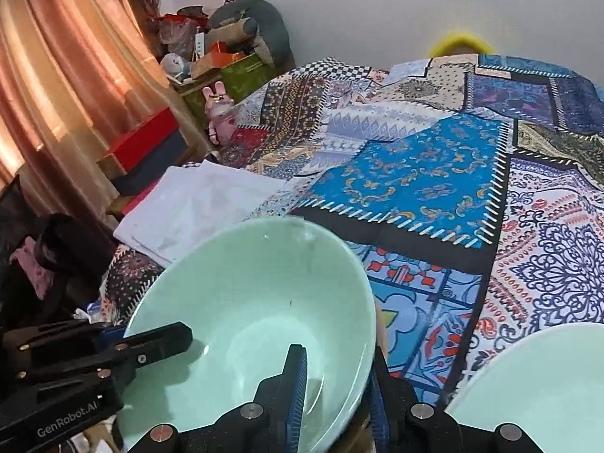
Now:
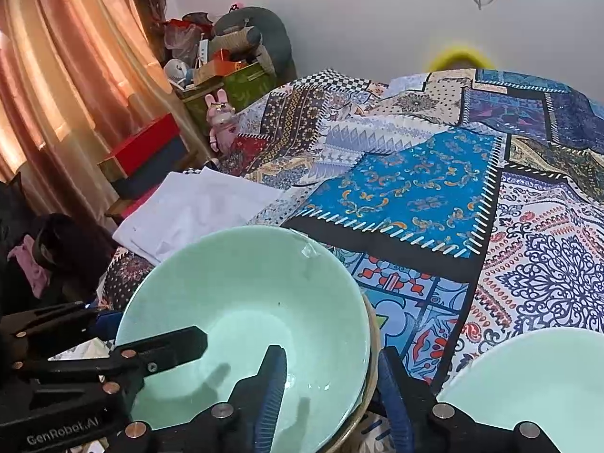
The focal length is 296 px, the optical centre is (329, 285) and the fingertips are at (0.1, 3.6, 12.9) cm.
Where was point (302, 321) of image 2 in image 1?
[309, 319]
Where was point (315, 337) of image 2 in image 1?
[322, 336]
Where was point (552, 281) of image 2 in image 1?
[568, 273]
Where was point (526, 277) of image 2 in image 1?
[540, 269]
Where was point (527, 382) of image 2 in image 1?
[544, 382]
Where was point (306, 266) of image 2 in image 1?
[313, 259]
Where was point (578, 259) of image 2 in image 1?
[593, 249]
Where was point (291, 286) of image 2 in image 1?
[296, 282]
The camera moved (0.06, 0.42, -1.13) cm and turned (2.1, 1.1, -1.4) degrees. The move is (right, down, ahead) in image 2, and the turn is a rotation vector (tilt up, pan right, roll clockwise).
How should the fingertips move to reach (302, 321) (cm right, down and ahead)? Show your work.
Same point in image 1: (309, 319)
Lens distortion: small
Corrected for the turn = (309, 319) rotated by (-2.1, -1.1, 1.4) degrees = (302, 330)
Parallax in y = 330 - 321 = 9 px, too small to triangulate
Depth ≈ 18.1 cm
Right of the camera = (x - centre x) × depth / focal length = (302 - 329) × 18.1 / 296 = -1.7 cm
Down from the camera = (y - centre y) × depth / focal length = (321 - 285) × 18.1 / 296 = 2.2 cm
From the fingertips = (right, down, depth) - fingertips = (-1.7, 2.2, 18.1) - (0.1, 3.6, 12.9) = (-1.8, -1.4, 5.2) cm
Between the fingers? no
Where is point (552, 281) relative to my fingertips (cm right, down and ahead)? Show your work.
Same point in image 1: (568, 273)
Lens distortion: too large to triangulate
Depth ≈ 17.5 cm
Right of the camera ≈ 16.7 cm
Down from the camera ≈ -0.3 cm
From the fingertips = (right, down, depth) - fingertips = (16.7, -0.3, 17.5) - (0.1, 3.6, 12.9) = (16.6, -3.9, 4.6) cm
Between the fingers? no
